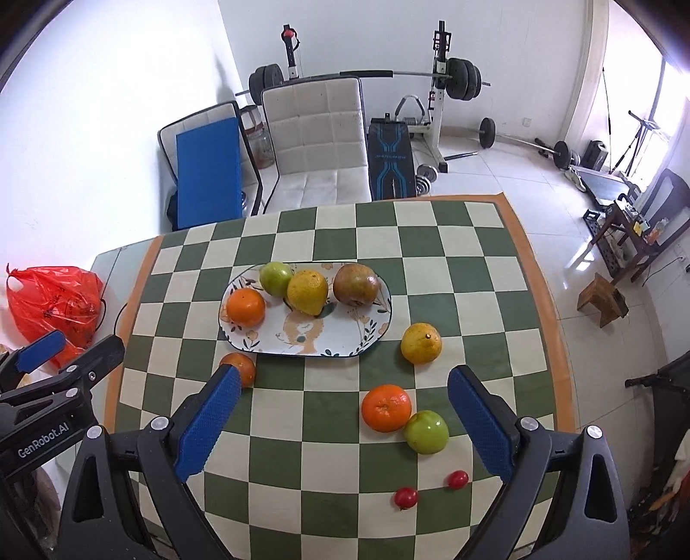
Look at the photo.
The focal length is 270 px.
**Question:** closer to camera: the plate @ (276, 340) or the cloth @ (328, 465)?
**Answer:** Looks like the cloth.

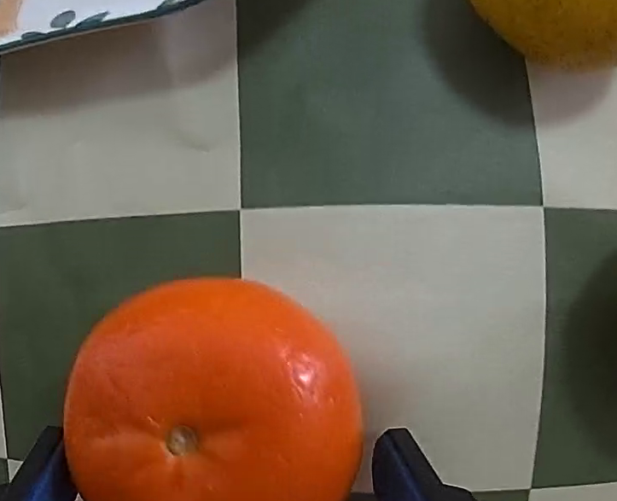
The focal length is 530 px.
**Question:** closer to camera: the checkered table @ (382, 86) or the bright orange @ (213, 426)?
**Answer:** Looks like the bright orange.

